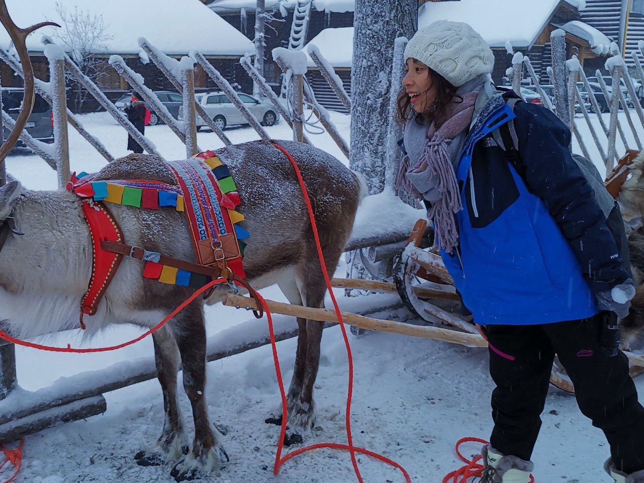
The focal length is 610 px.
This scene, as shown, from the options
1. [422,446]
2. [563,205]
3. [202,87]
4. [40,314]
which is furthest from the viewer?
[202,87]

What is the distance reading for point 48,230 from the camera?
2497 millimetres

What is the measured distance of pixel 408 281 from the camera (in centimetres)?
366

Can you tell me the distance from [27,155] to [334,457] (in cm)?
961

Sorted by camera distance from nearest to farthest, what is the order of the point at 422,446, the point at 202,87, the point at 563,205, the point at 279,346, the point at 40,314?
the point at 563,205
the point at 40,314
the point at 422,446
the point at 279,346
the point at 202,87

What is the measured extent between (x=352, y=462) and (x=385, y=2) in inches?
135

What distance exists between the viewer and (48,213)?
2.53 meters

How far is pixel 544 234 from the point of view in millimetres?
2194

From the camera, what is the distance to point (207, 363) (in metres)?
3.28

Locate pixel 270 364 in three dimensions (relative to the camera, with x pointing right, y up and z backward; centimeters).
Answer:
(-34, -77, -390)

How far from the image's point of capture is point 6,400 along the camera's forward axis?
2.93m

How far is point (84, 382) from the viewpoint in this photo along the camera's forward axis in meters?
3.10

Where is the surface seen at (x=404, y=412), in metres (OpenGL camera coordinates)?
(0.45, -0.94, -3.49)

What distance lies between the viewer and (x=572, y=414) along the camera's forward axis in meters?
3.51

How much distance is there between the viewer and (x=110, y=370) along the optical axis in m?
3.21

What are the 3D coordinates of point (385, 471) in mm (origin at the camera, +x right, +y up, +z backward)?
(293, -1083, -2985)

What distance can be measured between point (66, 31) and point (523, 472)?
19076mm

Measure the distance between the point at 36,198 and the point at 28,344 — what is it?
0.64m

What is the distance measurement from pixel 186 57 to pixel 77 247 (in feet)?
9.01

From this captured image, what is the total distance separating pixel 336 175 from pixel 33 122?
9712 mm

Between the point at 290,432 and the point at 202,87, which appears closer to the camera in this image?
the point at 290,432

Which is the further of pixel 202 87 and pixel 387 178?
pixel 202 87

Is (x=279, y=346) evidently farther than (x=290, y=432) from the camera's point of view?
Yes
